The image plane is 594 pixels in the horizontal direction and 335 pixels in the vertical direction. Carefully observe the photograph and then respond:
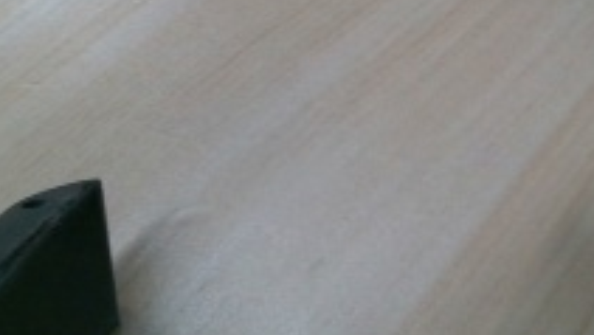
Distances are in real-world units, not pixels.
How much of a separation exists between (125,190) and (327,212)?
39mm

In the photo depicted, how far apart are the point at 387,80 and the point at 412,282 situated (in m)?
0.043

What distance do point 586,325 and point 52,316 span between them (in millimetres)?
85

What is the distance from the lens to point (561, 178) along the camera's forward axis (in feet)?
0.374

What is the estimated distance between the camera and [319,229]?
11.2cm

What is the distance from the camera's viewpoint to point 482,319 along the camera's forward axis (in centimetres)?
10.3

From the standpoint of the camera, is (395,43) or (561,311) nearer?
(561,311)

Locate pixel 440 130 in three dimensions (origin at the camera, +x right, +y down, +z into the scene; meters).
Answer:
(0.028, -0.007, 0.120)

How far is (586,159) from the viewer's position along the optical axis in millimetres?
115

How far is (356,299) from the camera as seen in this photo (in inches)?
4.17

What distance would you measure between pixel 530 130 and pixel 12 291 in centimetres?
9.5

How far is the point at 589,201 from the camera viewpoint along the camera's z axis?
0.112 metres

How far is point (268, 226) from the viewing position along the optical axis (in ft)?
0.370

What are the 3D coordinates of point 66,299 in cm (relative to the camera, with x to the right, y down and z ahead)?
(-2.8, 1.6, 7.6)

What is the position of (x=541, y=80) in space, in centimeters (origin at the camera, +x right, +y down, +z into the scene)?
(5.1, -1.8, 12.4)

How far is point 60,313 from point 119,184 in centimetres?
4.7

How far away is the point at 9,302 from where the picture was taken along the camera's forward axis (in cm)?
6.4

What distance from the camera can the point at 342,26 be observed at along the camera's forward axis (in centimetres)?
13.2

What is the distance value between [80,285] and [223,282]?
33mm

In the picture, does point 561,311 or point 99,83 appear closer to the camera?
point 561,311
